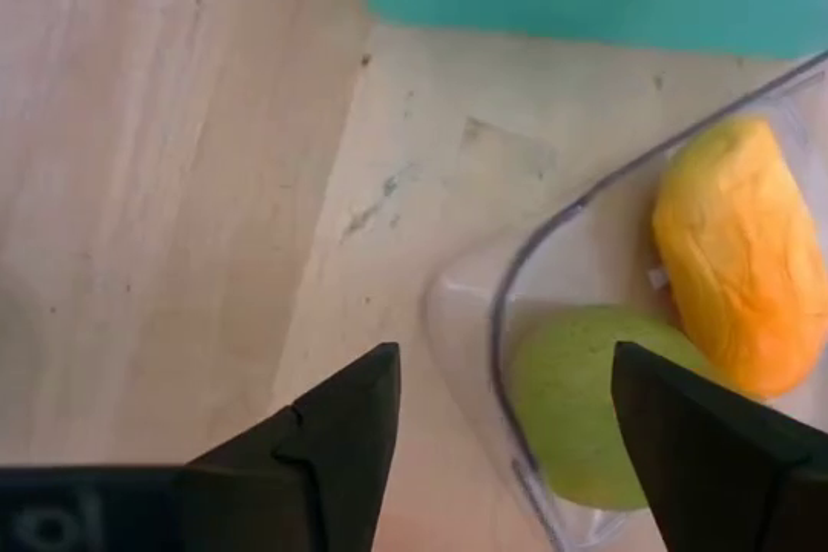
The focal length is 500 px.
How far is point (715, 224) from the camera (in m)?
0.186
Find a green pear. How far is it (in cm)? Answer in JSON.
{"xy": [586, 407], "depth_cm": 15.8}
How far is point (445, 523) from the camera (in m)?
0.201
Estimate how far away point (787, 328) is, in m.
0.187
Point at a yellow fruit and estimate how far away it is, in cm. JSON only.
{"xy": [742, 252], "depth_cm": 18.5}
